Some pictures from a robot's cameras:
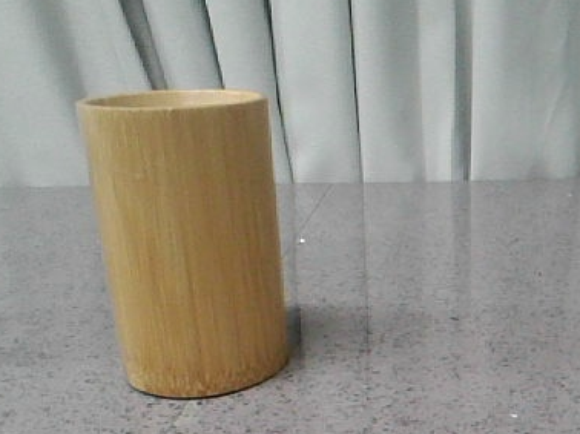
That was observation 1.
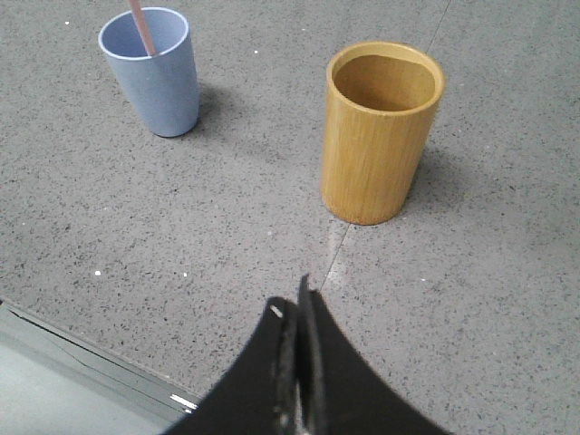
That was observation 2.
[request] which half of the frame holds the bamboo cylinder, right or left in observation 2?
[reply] right
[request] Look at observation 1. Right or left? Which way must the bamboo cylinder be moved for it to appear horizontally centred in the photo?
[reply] right
